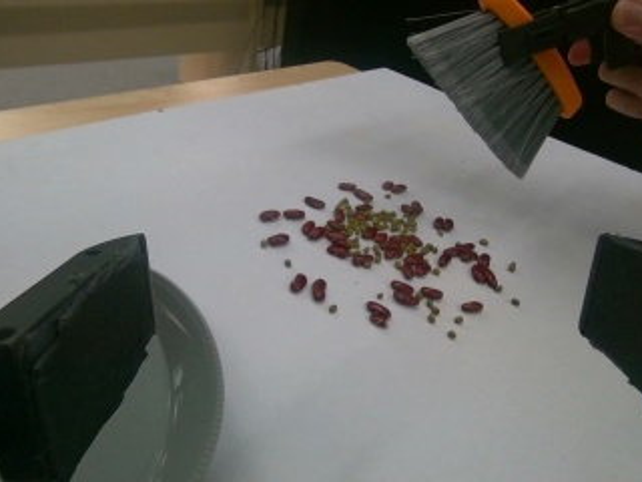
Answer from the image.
Q: Of the two, the spot at [356, 51] and the spot at [456, 219], which one is farther back?
A: spot at [356, 51]
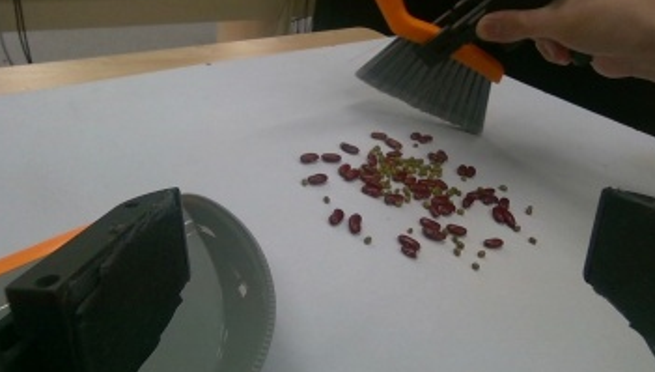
Q: Of the two, the spot at [402, 221] and the spot at [256, 28], which one is farther back?
A: spot at [256, 28]
